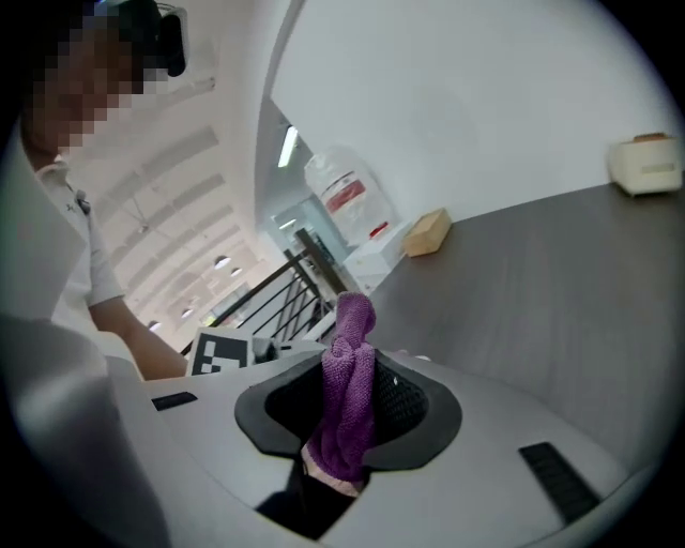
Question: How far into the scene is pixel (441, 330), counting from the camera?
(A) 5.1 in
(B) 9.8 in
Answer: (B)

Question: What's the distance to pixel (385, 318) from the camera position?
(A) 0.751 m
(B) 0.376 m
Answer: (B)

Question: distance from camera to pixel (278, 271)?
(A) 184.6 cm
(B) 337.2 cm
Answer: (A)

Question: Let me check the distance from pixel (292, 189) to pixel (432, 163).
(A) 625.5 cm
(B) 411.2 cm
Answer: (B)

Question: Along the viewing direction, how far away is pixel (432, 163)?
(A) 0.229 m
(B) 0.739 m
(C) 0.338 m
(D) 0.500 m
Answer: (D)

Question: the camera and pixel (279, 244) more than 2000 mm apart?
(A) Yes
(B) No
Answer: (A)

